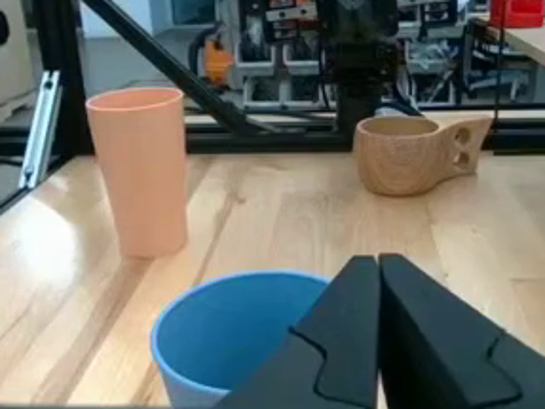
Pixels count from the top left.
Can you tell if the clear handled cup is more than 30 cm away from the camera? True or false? I can't spot any clear handled cup.
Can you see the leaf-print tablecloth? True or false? false
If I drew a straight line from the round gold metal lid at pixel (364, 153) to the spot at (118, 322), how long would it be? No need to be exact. I'd need a view that shows the round gold metal lid, and this one doesn't.
Kindly provide the distance between the spot at (300, 86) and the spot at (323, 156). No need to be exact. around 168 cm
Estimate how far from the lens the spot at (357, 335) is. No need to be exact. around 7 cm
closest to cam between the spot at (511, 155) and the tan handled mug? the tan handled mug
